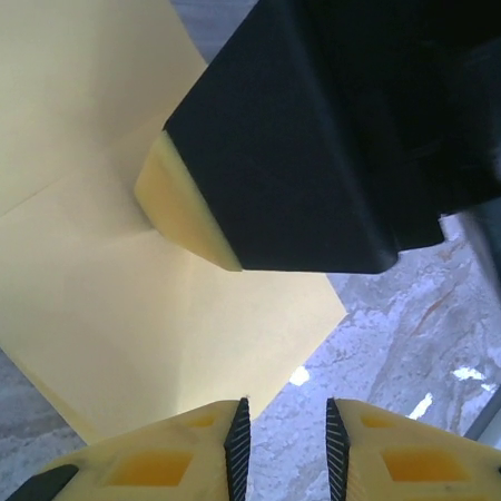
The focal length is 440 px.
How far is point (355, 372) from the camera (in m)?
0.173
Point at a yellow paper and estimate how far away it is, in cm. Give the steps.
Position in the image: (136, 330)
Edges: (44, 191), (257, 412)
Apparent size = sqrt((257 - 44)**2 + (412 - 191)**2) = 307 px
Real size ~ 9.4 cm
Depth = focal length * real size / apparent size = 440 * 9.4 / 307 = 13.5 cm
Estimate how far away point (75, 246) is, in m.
0.117
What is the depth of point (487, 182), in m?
0.069
